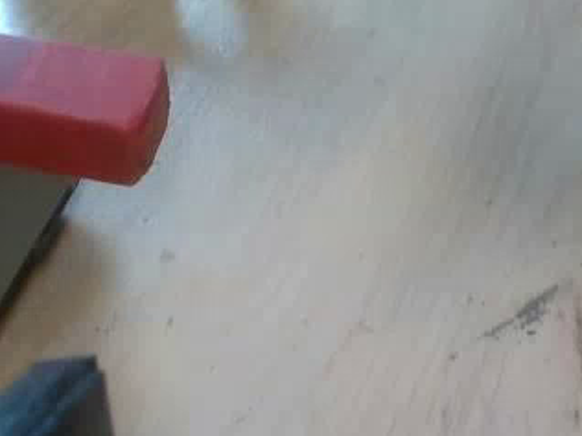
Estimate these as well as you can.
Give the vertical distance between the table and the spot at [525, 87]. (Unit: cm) About 0.0 centimetres.
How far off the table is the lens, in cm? About 28.7 centimetres.
